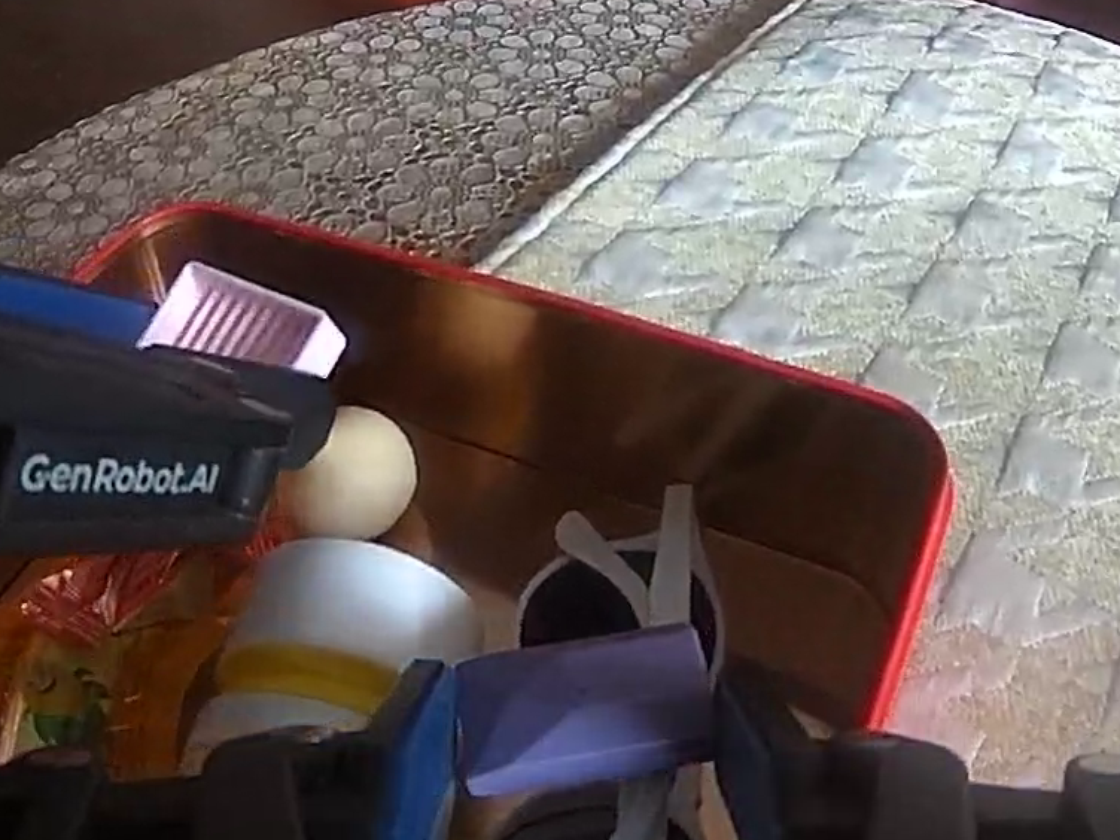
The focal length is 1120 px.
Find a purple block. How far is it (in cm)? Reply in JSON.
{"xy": [592, 708], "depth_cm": 14.1}
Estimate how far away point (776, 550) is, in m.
0.23
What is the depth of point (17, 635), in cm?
20.0
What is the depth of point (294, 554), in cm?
18.7
